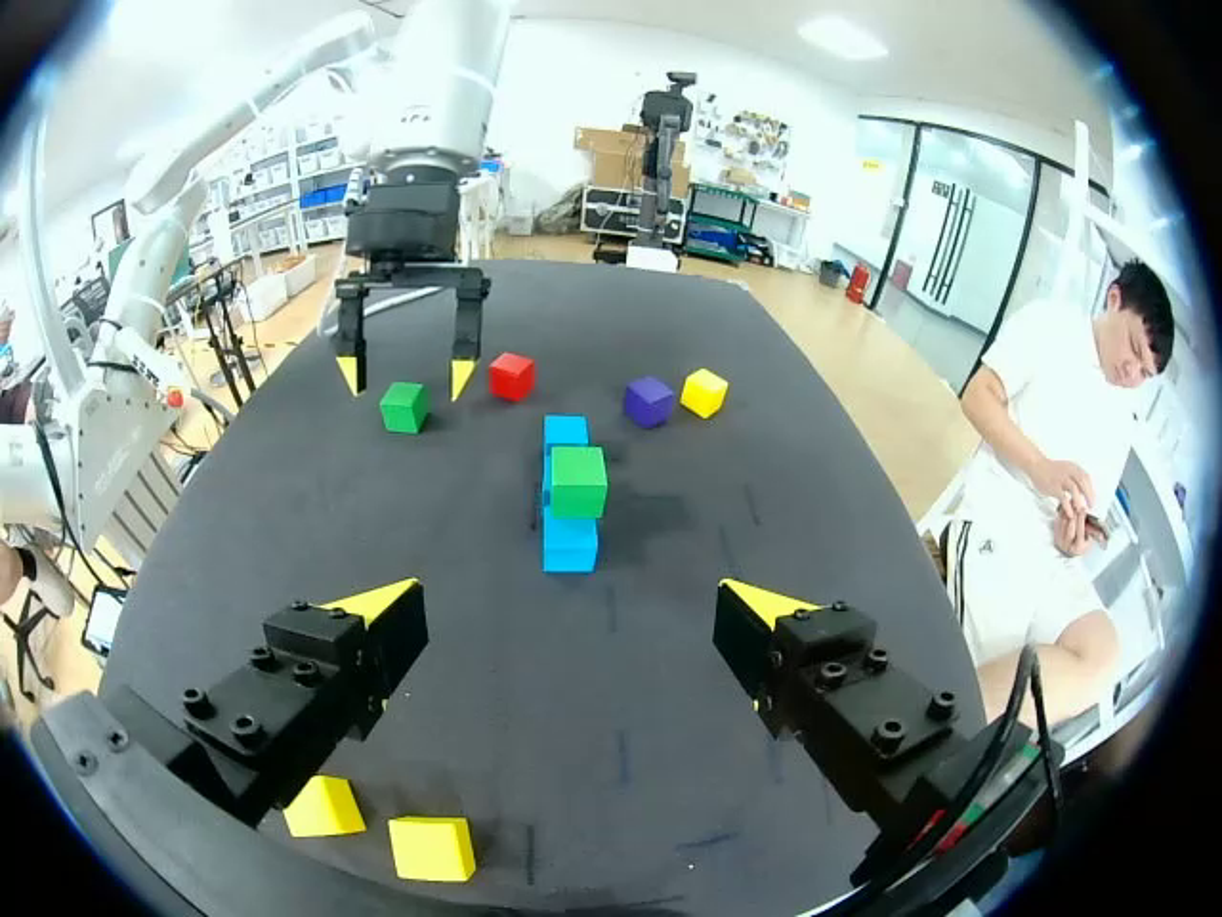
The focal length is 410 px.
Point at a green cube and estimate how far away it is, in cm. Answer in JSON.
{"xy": [579, 469], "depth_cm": 22.2}
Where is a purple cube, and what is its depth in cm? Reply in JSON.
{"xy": [646, 400], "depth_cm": 33.0}
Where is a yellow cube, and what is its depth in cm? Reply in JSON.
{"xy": [707, 390], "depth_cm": 35.2}
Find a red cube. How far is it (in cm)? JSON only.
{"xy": [510, 373], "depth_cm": 34.2}
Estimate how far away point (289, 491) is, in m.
0.253
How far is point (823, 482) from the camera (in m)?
0.316
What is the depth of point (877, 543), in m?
0.266
